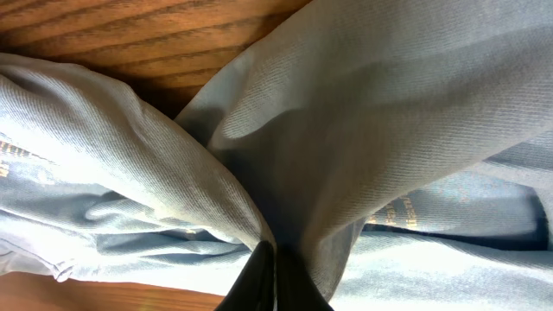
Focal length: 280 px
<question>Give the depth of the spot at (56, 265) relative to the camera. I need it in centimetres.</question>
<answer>24.7 centimetres from the camera.</answer>
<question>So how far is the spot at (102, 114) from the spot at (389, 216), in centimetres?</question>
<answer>~12.6 centimetres</answer>
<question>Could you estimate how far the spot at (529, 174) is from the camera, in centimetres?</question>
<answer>Its depth is about 9.8 centimetres.</answer>
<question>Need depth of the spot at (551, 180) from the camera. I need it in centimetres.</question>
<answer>Around 9.8 centimetres.</answer>
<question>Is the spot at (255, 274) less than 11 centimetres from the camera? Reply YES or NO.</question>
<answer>YES</answer>
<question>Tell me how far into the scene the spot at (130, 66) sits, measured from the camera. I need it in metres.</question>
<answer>Looks like 0.120 metres.</answer>
